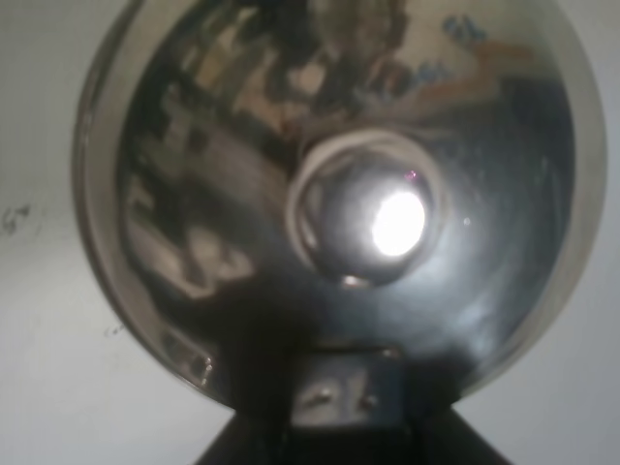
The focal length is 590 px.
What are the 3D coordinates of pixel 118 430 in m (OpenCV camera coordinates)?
(-0.112, 0.114, 0.344)

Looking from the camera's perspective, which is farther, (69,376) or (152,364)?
(152,364)

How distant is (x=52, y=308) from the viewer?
0.232 m

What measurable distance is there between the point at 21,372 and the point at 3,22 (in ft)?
0.499

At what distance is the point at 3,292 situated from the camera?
208 mm

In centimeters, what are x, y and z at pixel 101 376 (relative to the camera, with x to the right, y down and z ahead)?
(-10.4, 7.0, 29.2)

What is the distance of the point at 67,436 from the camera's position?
1.007 ft

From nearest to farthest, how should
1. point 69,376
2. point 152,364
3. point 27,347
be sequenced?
point 27,347 → point 69,376 → point 152,364

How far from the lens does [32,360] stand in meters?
0.245

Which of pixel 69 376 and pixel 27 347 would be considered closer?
pixel 27 347

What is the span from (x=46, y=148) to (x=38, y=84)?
2.3 cm

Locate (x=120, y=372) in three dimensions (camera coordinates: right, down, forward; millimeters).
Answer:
(-98, 70, 302)

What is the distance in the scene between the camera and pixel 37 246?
0.205 meters

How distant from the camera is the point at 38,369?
25.1 centimetres

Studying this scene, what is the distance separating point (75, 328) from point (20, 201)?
8.1cm

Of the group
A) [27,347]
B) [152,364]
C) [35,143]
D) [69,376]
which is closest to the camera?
[35,143]

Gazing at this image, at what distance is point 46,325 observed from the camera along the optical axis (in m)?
0.236

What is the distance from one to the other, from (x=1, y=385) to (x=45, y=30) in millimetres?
152

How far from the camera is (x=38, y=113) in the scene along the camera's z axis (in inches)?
6.76

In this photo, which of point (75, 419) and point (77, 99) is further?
point (75, 419)

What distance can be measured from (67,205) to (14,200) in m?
0.020

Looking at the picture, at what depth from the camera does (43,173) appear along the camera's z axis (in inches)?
7.35

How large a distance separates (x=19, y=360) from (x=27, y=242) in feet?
0.213
